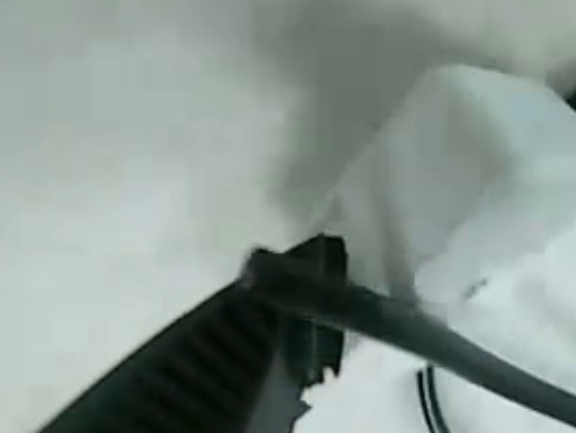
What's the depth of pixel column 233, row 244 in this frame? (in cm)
15.5
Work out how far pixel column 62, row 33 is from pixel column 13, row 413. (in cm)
7.0
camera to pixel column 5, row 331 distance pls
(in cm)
16.3
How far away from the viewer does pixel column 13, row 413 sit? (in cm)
17.1
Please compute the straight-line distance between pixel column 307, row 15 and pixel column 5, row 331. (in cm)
7.5
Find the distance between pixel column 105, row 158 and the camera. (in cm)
14.8
